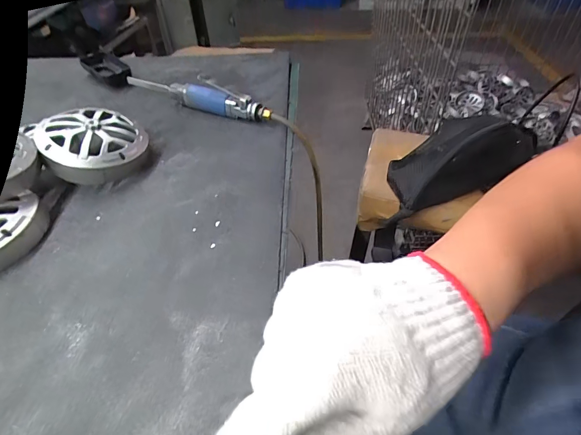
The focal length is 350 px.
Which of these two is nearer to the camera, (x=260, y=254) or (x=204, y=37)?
(x=260, y=254)

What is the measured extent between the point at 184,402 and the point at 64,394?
0.090 meters

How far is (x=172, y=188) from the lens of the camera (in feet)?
1.376

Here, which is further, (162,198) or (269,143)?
(269,143)

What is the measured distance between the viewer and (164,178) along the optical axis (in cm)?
43.1

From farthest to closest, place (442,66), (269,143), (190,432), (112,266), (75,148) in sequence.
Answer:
1. (442,66)
2. (269,143)
3. (75,148)
4. (112,266)
5. (190,432)

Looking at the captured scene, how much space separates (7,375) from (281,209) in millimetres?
273

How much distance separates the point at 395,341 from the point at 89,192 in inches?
15.10

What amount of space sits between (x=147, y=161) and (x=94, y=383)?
0.278 m

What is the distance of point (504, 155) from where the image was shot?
55.5 cm

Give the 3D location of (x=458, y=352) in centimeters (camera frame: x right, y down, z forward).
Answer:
(8.5, 6.8, 17.8)

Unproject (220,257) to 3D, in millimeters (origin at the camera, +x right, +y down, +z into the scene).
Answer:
(-68, 39, 345)

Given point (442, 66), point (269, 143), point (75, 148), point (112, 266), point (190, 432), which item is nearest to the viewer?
point (190, 432)

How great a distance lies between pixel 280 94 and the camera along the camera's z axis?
0.575m

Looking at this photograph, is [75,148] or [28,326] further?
[75,148]

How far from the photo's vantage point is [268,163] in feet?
1.463

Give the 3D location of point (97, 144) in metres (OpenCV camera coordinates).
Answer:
(-0.221, -0.084, 0.404)

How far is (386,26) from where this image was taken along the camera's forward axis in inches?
72.71

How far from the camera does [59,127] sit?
0.410m

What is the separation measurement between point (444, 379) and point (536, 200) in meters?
0.158

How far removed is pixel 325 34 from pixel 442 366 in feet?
7.291

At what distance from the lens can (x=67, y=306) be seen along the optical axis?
12.26 inches

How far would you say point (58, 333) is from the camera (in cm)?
29.4
